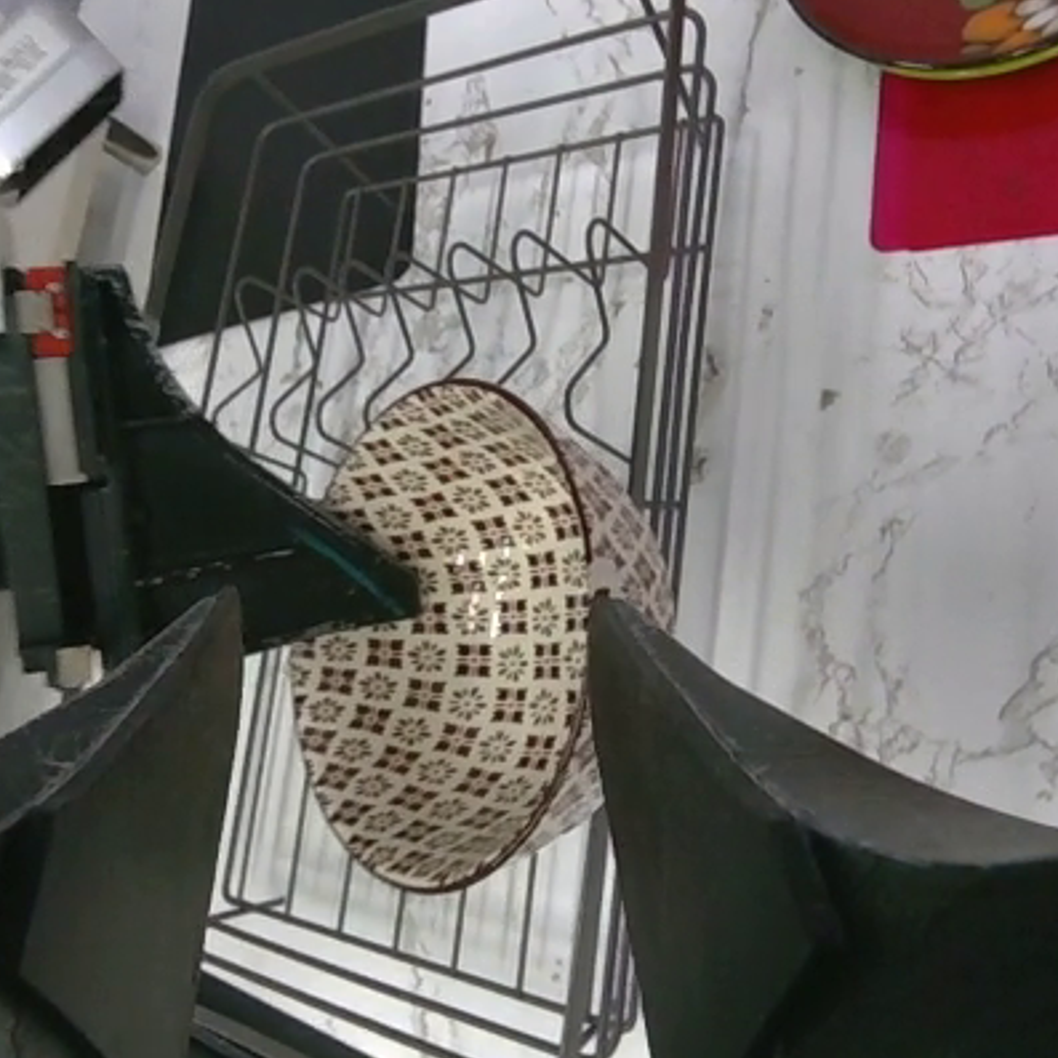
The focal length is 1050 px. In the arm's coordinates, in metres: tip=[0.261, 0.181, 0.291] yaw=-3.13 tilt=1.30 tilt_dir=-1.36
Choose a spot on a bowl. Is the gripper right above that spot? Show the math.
Bowl: pixel (441, 720)
Where the gripper would land: (888, 765)
Offset right in the picture ≈ -0.076 m
Offset up in the picture ≈ 0.006 m
Picture right, in the arm's axes = (cos(yaw), sin(yaw)) = (cos(-3.13), sin(-3.13)) = (-1.000, -0.012)
Picture up, in the arm's axes = (-sin(yaw), cos(yaw)) = (0.012, -1.000)
Move = offset right × picture right + offset up × picture up = -0.076 × (-1.000, -0.012) + 0.006 × (0.012, -1.000) = (0.076, -0.005) m
New position = tip + move = (0.261, 0.181) + (0.076, -0.005) = (0.337, 0.176) m
Distance to move = √(0.076² + (-0.005)²) = 0.076 m
Lined up (within 0.02 m)? 0.076 ≥ 0.02, so no
